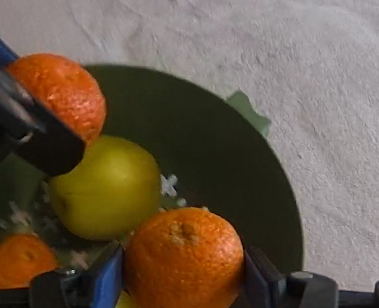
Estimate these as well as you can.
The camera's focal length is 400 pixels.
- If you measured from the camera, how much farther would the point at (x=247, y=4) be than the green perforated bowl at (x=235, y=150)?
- 20cm
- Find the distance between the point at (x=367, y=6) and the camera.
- 53cm
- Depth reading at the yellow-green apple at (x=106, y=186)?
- 22cm
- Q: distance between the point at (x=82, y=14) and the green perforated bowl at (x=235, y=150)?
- 23cm
